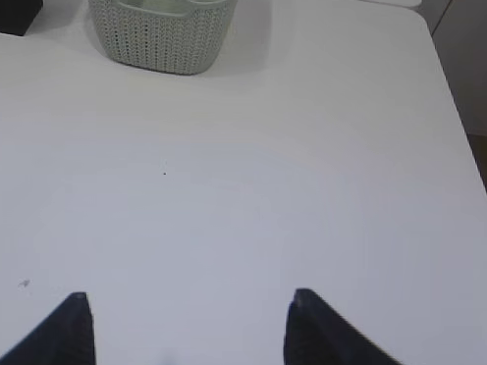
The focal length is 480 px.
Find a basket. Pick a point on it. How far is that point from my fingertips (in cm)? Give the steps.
Where the fingertips would meet: at (187, 304), depth ≈ 12.1 cm
Basket: at (169, 29), depth ≈ 46.8 cm
Ahead = object depth - fingertip depth = 46.8 - 12.1 = 34.7 cm
Right of the fingertips ≈ -2.1 cm
Down from the fingertips ≈ -19.3 cm
Straight-line distance = sqrt(ahead^2 + right^2 + down^2) = sqrt(34.7^2 + (-2.1)^2 + (-19.3)^2) = 39.8 cm
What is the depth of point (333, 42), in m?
0.59
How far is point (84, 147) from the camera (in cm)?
44.4
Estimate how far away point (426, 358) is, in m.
0.35
